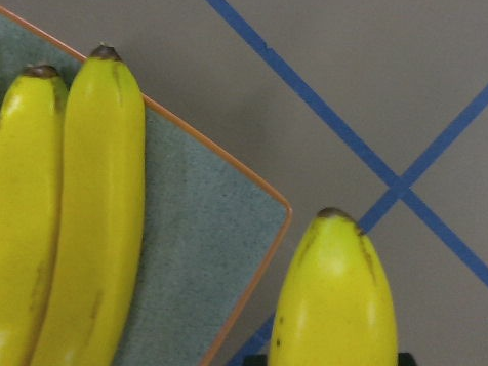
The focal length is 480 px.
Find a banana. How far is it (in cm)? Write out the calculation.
Position in the image: (333, 320)
Edges: (283, 287), (389, 287)
Apparent span = 389 - 283 = 106 px
Physical span ≈ 3.3 cm
Distance = focal length · physical span / apparent span = 480 · 3.3 / 106 = 14.9 cm
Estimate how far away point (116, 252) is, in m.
0.23
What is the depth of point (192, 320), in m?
0.26
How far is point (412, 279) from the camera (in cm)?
32.2
